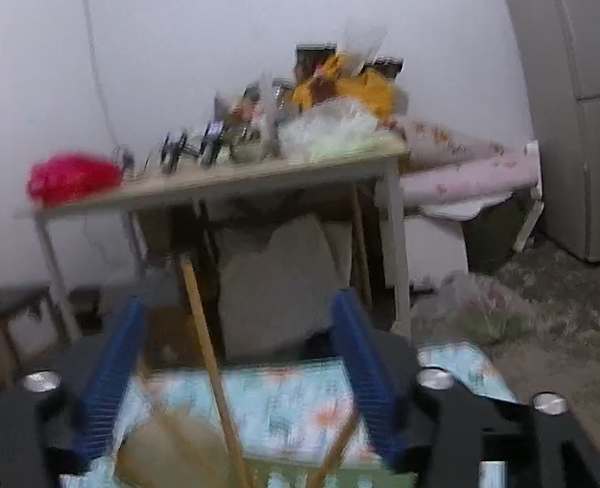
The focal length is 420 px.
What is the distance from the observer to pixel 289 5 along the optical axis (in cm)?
199.3

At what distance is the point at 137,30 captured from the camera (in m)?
2.150

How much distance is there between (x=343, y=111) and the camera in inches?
40.72

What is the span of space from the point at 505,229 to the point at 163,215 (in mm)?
1654

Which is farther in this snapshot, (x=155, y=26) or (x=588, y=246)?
(x=155, y=26)

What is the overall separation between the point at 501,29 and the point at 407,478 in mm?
2339

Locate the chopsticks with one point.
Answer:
(215, 381)

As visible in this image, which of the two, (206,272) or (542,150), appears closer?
(206,272)

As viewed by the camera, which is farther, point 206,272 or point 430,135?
point 430,135

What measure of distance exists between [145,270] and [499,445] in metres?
1.494

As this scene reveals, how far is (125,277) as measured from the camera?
1382 millimetres

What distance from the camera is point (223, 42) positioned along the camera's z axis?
2.099 meters

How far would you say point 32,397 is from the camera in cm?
6.7

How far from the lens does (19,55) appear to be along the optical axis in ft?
5.329

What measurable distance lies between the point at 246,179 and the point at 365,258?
870mm

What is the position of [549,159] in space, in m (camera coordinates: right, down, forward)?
(1.303, -0.385, 1.832)

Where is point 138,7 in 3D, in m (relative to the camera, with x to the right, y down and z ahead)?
(-0.958, -1.448, 2.106)

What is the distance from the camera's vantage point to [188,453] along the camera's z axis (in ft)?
0.728
